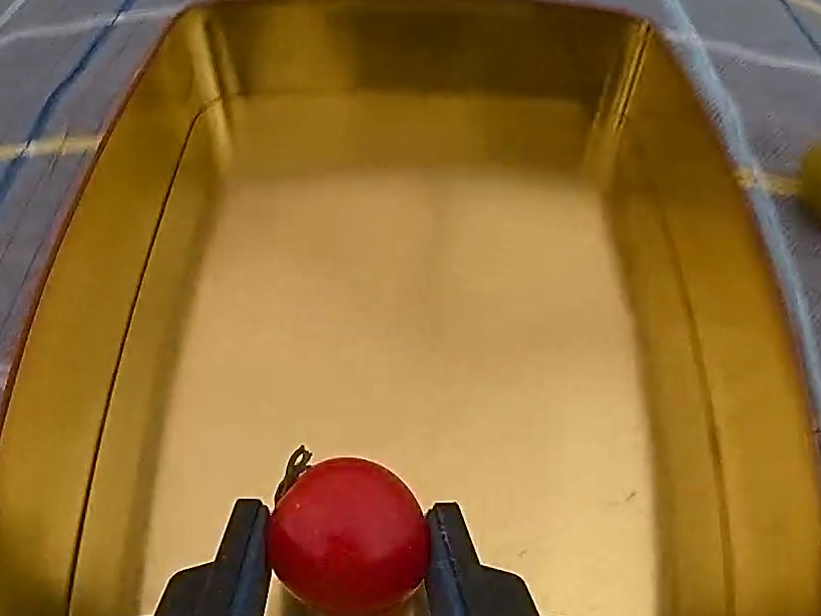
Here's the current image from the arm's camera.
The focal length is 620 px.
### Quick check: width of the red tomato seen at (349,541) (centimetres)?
Maybe 3.0 cm.

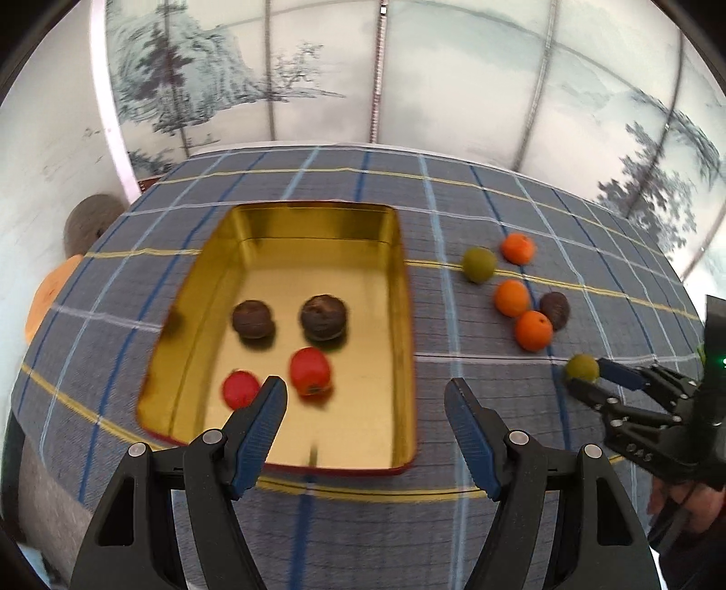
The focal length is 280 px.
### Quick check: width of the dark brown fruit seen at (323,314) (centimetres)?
Maybe 3.6 cm.

